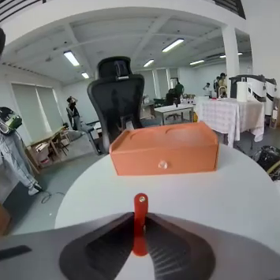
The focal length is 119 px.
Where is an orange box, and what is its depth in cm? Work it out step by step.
Pixel: (165, 150)
Endpoints: (110, 154), (218, 146)
Apparent span = sqrt((218 - 110)^2 + (154 - 146)^2) = 108 px
True span: about 23.4 cm
Depth = focal length * true span / apparent span = 119 * 23.4 / 108 = 25.8 cm
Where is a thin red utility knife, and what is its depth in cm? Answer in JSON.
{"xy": [141, 225], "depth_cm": 9.8}
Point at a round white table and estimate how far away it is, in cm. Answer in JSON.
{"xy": [219, 191], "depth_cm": 19.2}
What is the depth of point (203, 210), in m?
0.17
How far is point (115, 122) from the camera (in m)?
0.97
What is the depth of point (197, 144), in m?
0.23
